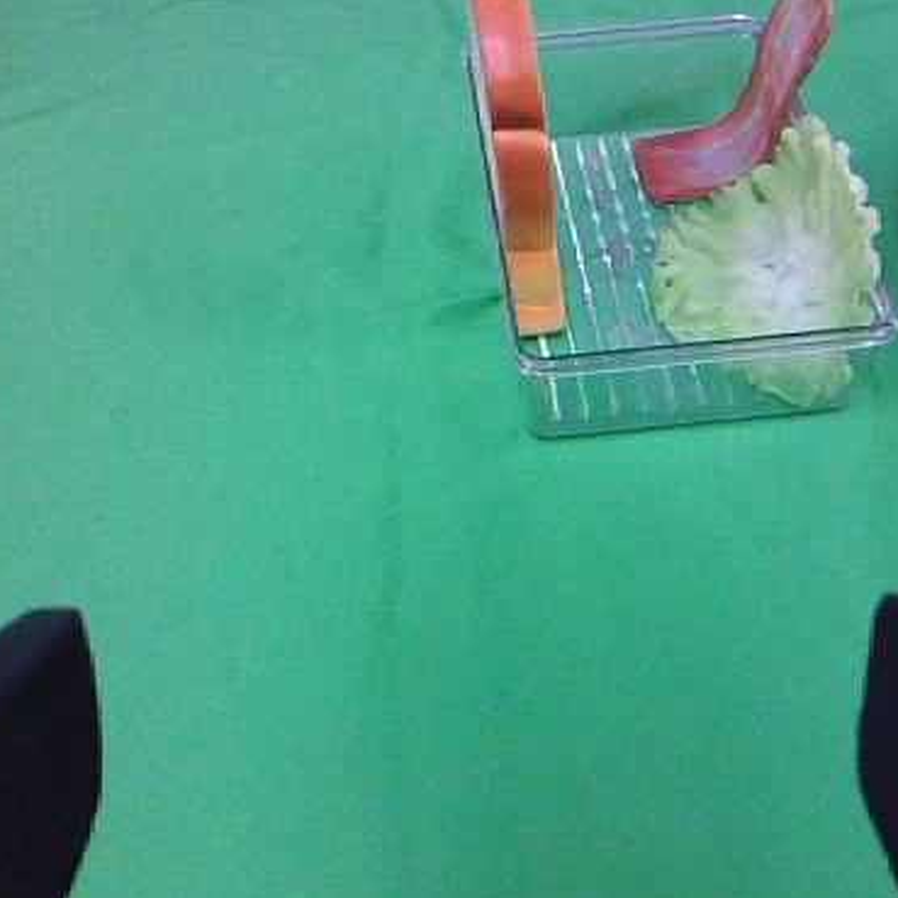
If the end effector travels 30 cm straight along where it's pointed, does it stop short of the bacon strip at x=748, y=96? Yes
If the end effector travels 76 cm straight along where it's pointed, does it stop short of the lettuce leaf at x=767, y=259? No
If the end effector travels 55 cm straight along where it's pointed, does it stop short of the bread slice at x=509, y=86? No
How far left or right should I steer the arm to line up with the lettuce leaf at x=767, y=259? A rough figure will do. 12 cm to the right
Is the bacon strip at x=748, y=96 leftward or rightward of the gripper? Right
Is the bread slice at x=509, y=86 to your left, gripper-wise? No
